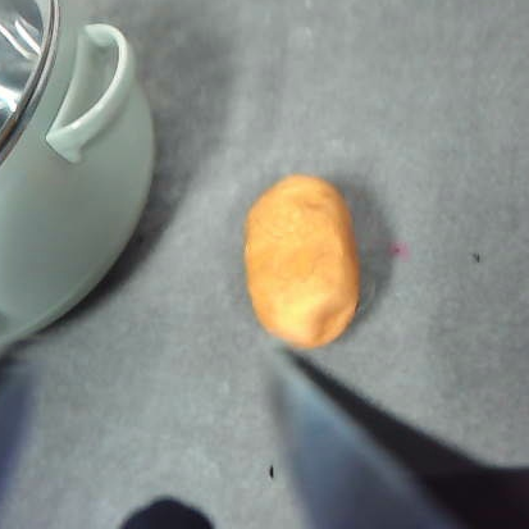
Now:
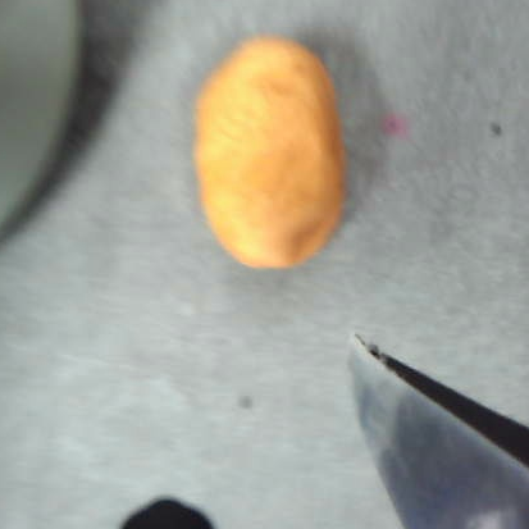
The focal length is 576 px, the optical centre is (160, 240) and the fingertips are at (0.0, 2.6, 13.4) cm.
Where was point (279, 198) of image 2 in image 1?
[310, 282]
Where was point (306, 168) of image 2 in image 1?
[331, 262]
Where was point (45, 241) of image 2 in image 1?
[103, 326]
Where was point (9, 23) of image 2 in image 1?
[110, 146]
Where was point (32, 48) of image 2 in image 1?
[122, 167]
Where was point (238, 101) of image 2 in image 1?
[281, 211]
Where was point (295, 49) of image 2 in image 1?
[323, 182]
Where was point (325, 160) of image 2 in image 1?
[346, 259]
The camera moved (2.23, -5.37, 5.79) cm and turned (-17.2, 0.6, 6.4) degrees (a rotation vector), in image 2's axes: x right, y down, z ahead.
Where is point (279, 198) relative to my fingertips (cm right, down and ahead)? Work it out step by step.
In image 1: (310, 282)
Lens distortion: small
Corrected for the turn = (310, 282) rotated by (17.2, -0.6, -6.4) degrees = (302, 90)
Disparity in y = 90 - 198 = -108 px
Pixels from centre = 90 - 240 = -150 px
Depth = (focal length * move down - pixels from centre * move ahead) / disparity = (576 * (-5.37) - (-150) * 5.79) / (-108) = (-3093.12 - (-868.5)) / (-108) = -2224.62 / (-108) = 20.6 cm
Right of the camera = (x - centre x) * depth / focal length = (279 - 160) * 20.6 / 576 = 4.3 cm
Down from the camera = (y - centre y) * depth / focal length = (198 - 240) * 20.6 / 576 = -1.5 cm
From the fingertips = (right, down, depth) - fingertips = (4.3, -1.5, 20.6) - (0.0, 2.6, 13.4) = (4.3, -4.1, 7.2) cm
Would the fingertips close on that exact spot? no
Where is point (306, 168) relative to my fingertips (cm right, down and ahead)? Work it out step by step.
In image 1: (331, 262)
Lens distortion: small
Corrected for the turn = (331, 262) rotated by (17.2, -0.6, -6.4) degrees = (323, 66)
Disparity in y = 66 - 168 = -102 px
Pixels from centre = 66 - 240 = -174 px
Depth = (focal length * move down - pixels from centre * move ahead) / disparity = (576 * (-5.37) - (-174) * 5.79) / (-102) = (-3093.12 - (-1007.46)) / (-102) = -2085.66 / (-102) = 20.4 cm
Right of the camera = (x - centre x) * depth / focal length = (306 - 160) * 20.4 / 576 = 5.2 cm
Down from the camera = (y - centre y) * depth / focal length = (168 - 240) * 20.4 / 576 = -2.5 cm
From the fingertips = (right, down, depth) - fingertips = (5.2, -2.5, 20.4) - (0.0, 2.6, 13.4) = (5.2, -5.1, 7.0) cm
Would the fingertips close on that exact spot? no
